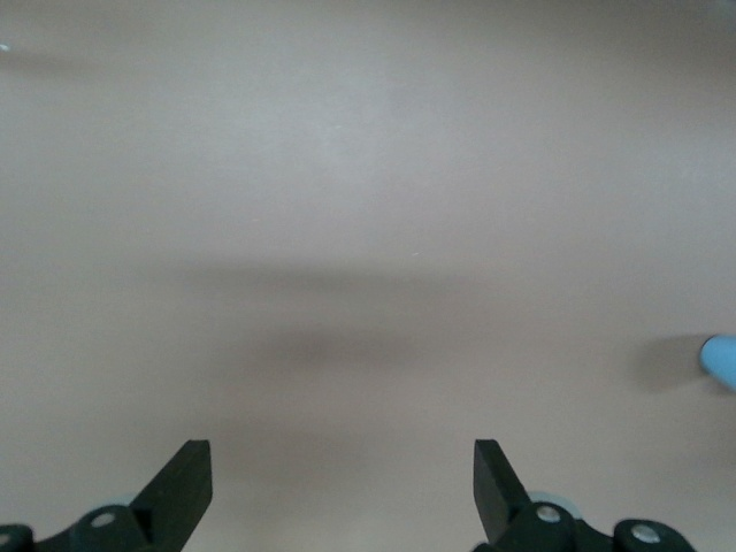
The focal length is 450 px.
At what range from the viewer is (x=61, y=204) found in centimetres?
49.8

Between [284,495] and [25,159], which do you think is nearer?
[25,159]

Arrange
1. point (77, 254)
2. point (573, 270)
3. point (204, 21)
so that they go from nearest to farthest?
point (204, 21), point (77, 254), point (573, 270)

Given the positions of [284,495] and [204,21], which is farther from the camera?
[284,495]

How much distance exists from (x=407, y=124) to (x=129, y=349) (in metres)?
0.429

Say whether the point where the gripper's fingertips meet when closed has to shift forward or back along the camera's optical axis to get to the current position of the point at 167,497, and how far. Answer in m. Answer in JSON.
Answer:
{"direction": "back", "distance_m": 0.046}

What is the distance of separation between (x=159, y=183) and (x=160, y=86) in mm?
104

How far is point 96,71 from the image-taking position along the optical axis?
473 mm

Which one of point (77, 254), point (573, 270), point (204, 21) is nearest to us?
point (204, 21)

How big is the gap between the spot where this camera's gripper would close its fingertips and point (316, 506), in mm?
514

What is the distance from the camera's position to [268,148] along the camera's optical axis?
1.659ft

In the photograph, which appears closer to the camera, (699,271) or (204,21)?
(204,21)

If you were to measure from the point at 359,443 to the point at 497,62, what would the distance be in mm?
502

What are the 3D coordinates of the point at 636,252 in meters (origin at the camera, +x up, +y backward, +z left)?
(0.037, -0.573, -0.343)

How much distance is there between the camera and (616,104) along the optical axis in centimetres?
53.0

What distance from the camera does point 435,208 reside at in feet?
1.764

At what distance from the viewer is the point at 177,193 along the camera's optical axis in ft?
1.664

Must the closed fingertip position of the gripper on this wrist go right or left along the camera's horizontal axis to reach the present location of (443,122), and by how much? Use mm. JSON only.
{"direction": "right", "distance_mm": 94}

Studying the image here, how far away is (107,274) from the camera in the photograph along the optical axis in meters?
0.519

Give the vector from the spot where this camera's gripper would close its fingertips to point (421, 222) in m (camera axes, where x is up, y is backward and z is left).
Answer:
(0.133, -0.376, -0.071)

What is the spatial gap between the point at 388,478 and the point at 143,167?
19.72 inches

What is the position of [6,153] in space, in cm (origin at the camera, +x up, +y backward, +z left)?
(13.9, -48.2, 39.8)

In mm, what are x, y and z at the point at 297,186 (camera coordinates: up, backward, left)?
(109, -518, 86)

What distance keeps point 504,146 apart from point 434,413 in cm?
35.2

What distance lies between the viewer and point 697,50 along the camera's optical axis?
0.525 metres

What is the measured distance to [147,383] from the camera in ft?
1.809

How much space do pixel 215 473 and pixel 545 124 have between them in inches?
23.86
